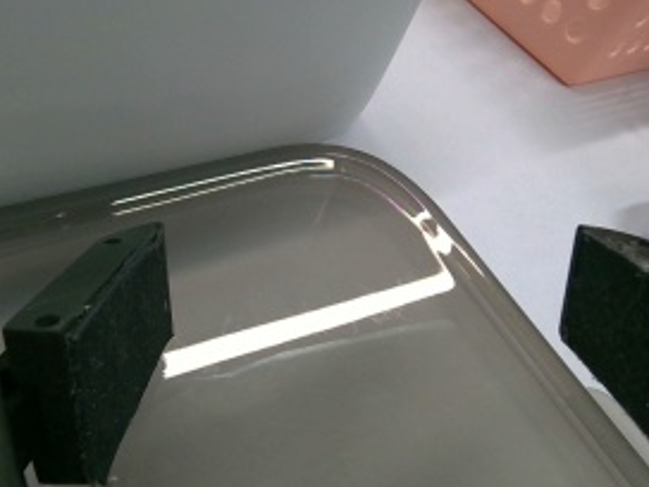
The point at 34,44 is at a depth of 9.2cm.
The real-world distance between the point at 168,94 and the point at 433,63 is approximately 14.5cm.
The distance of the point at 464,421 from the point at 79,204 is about 10.8cm.
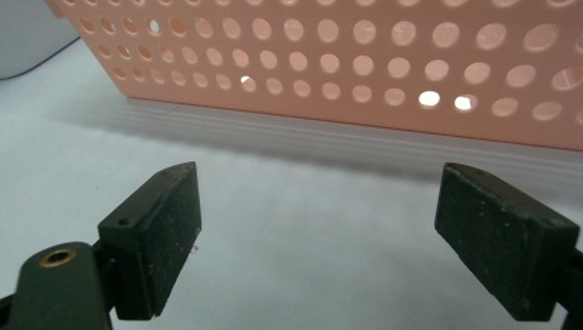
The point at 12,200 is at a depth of 16.4cm.
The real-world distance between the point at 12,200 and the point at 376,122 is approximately 19.5cm.
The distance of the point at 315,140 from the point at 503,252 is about 10.6cm.
